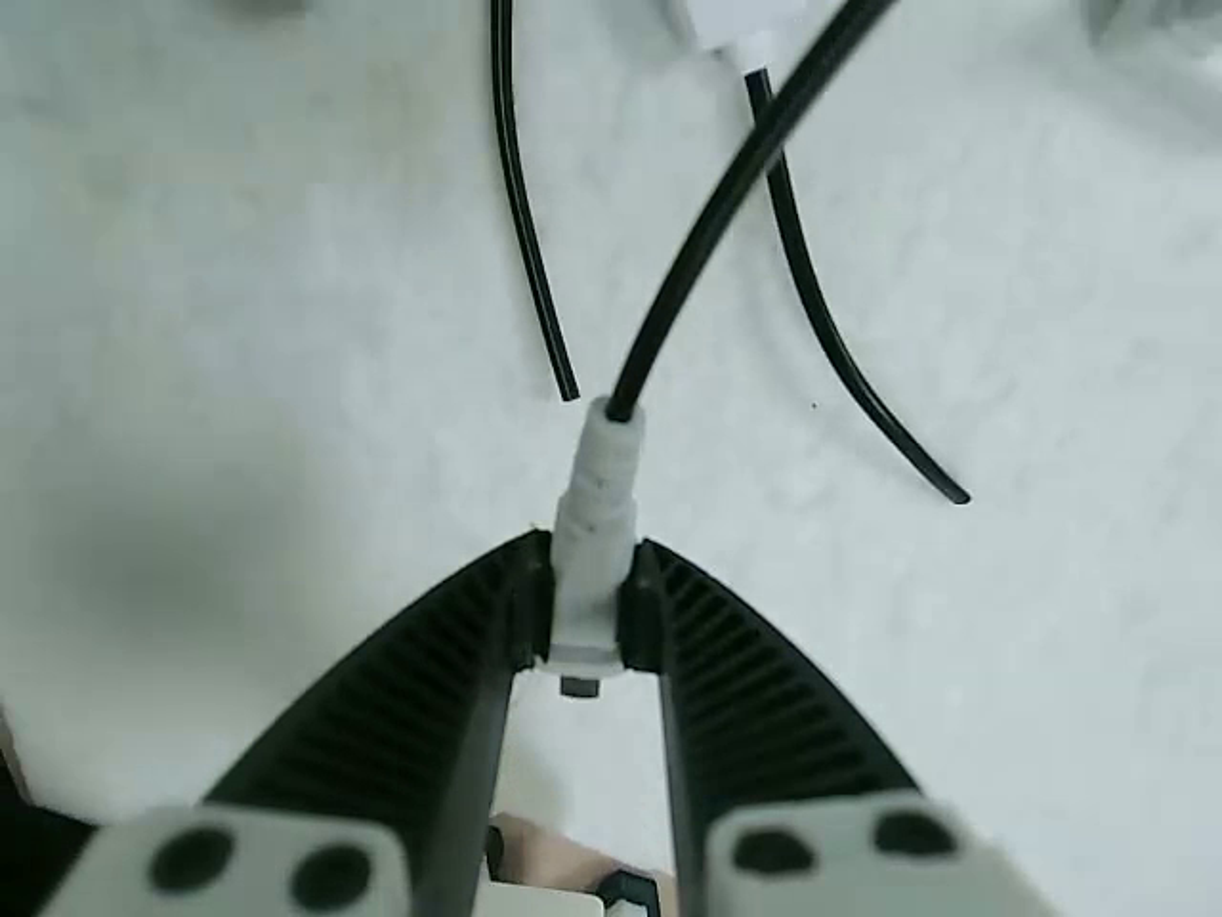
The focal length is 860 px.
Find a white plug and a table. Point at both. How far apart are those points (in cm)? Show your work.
White plug: at (602, 469), depth ≈ 12.1 cm
Table: at (231, 287), depth ≈ 22.2 cm
Difference in the image plane ≈ 10.4 cm
Depth difference = 22.2 - 12.1 = 10.1 cm
Total distance = √(difference in the image plane² + depth difference²) = √(10.4² + 10.1²) = 14.5 cm
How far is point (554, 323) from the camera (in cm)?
21.9
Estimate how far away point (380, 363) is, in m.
0.228
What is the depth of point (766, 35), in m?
0.191
